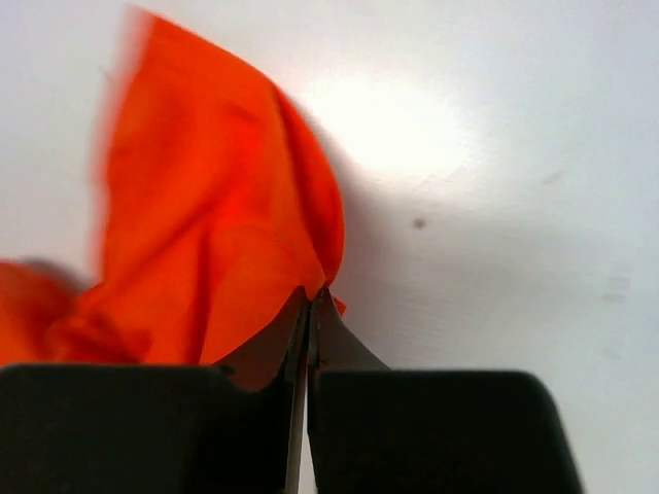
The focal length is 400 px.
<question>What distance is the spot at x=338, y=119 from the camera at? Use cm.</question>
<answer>Roughly 22.6 centimeters.</answer>
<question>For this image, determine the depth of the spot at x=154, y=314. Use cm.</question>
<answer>Roughly 23.2 centimeters.</answer>
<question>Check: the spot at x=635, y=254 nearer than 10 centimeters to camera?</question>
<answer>No.</answer>
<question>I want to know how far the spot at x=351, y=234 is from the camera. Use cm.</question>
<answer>Roughly 23.4 centimeters.</answer>
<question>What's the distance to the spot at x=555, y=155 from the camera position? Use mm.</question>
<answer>Roughly 212 millimeters.</answer>
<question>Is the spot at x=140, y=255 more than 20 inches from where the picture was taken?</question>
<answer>No.</answer>
